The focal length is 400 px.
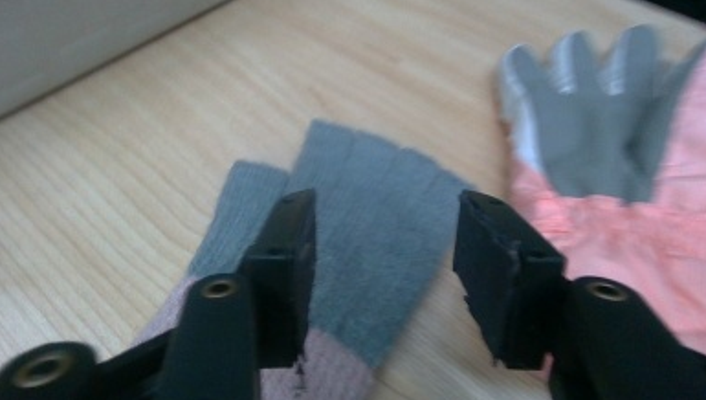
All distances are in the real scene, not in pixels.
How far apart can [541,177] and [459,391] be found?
0.10 metres

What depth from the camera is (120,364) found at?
61 mm

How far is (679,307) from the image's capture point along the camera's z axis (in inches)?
5.05

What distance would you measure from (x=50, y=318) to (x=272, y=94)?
0.506 feet

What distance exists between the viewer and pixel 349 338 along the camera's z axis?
15.2 cm

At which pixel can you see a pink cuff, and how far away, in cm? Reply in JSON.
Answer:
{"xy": [609, 235], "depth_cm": 14.4}

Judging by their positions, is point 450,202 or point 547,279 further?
point 450,202

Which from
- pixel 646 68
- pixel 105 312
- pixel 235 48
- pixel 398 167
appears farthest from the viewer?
pixel 235 48

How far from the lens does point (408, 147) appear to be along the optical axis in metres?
0.22

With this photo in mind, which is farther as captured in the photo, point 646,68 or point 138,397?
point 646,68

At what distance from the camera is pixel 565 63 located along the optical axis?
22.9 cm

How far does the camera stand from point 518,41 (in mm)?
280

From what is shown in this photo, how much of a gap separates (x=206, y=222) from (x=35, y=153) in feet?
0.34

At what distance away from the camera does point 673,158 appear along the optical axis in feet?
0.53

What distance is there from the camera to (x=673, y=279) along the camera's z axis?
0.435 ft

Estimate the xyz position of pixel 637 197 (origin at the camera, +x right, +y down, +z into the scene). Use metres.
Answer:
(0.111, -0.001, 0.156)

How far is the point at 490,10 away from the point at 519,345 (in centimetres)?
28.9

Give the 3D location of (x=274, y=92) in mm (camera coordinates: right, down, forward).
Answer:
(-47, -64, 237)
